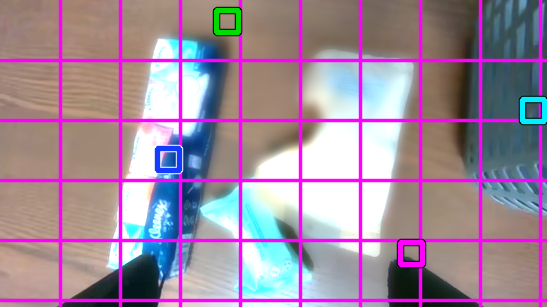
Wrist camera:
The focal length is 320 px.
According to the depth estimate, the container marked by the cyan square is 20.7 cm from the camera.
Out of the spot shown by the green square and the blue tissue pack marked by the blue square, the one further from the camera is the spot shown by the green square.
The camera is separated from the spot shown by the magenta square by 35.3 cm.
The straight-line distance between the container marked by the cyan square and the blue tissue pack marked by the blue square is 31.5 cm.
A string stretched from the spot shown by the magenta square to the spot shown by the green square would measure 36.7 cm.
